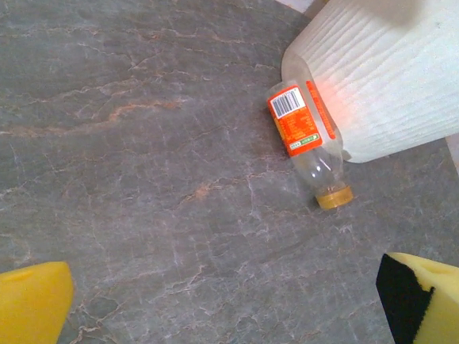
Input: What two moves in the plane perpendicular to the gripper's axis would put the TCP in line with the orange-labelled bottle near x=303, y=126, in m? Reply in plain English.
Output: Aligning the claw with the orange-labelled bottle near x=303, y=126 in the tool frame takes 0.09 m to the right and 0.05 m down.
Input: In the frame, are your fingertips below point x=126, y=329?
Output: No.
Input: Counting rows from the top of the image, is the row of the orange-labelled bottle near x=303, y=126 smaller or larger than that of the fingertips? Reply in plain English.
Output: The row number is smaller for the orange-labelled bottle near x=303, y=126.
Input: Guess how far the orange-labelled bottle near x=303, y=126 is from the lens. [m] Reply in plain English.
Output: That's 0.35 m.
